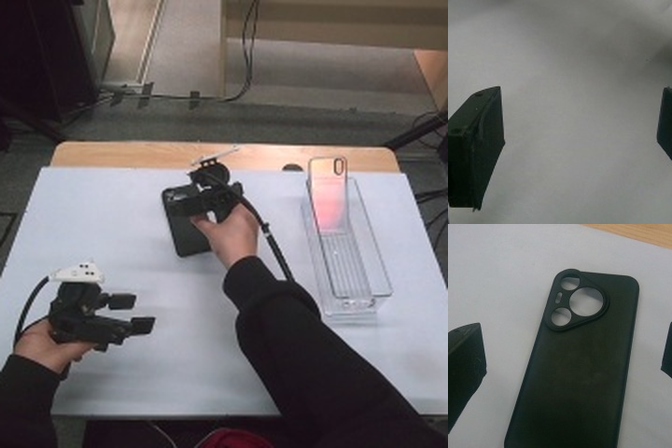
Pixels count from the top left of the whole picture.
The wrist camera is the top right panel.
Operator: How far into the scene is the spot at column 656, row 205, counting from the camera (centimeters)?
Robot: About 18.7 cm
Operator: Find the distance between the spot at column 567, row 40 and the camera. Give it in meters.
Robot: About 0.225 m
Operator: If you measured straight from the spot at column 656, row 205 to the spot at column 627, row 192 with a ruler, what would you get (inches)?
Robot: About 1.0 in
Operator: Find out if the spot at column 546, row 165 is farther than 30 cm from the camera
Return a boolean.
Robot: False
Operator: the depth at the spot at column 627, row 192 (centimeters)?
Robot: About 18.1 cm
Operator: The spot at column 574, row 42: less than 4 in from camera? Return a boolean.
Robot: False
